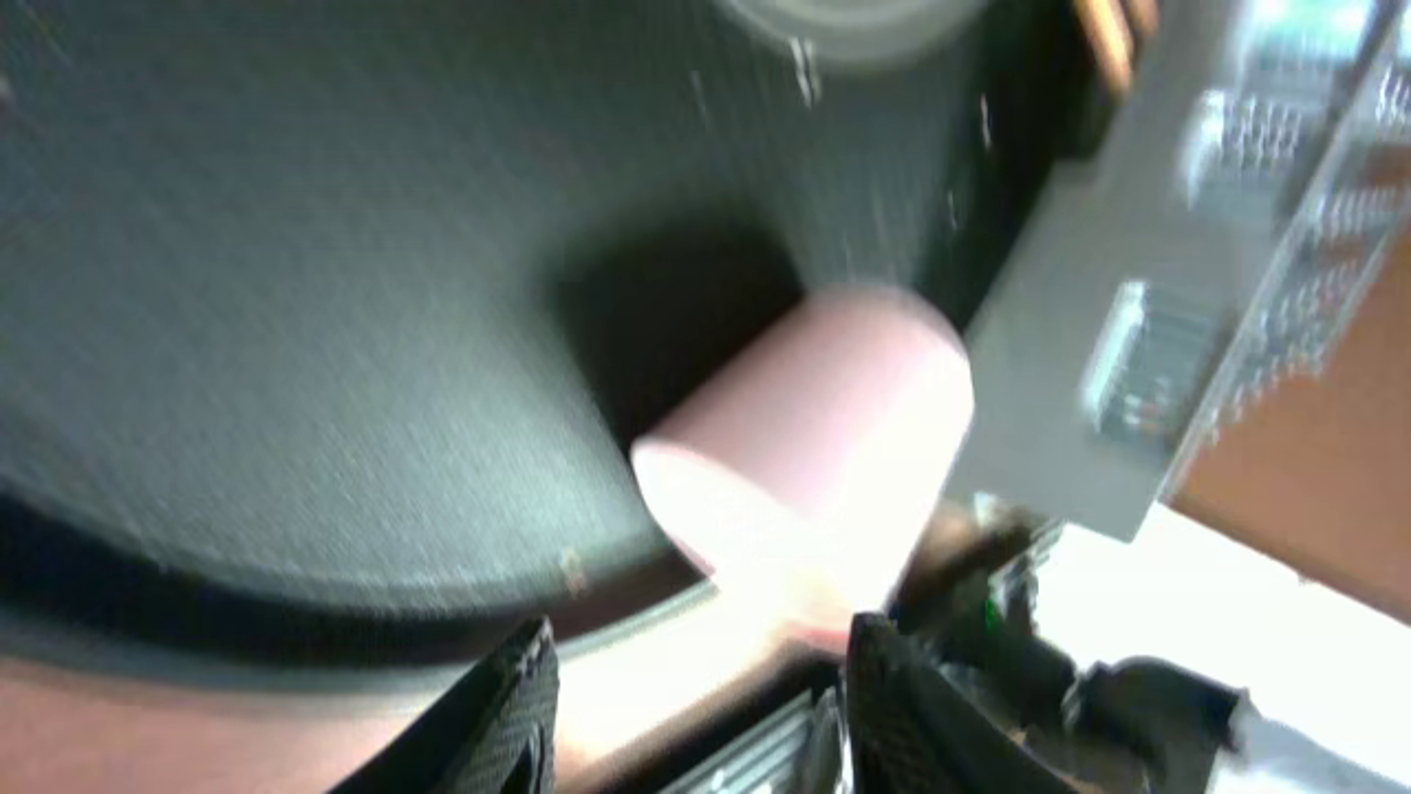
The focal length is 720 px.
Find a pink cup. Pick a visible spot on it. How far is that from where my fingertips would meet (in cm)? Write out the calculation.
Where the fingertips would meet: at (699, 652), depth ≈ 9.5 cm
Pink cup: at (790, 466), depth ≈ 17.8 cm
Forward = object depth - fingertip depth = 17.8 - 9.5 = 8.3 cm
Right of the fingertips ≈ 2.2 cm
Down from the fingertips ≈ -1.7 cm
Distance = sqrt(forward^2 + right^2 + down^2) = sqrt(8.3^2 + 2.2^2 + (-1.7)^2) = 8.8 cm
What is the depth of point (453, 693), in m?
0.072
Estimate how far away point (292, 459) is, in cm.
14.2
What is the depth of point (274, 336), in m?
0.131
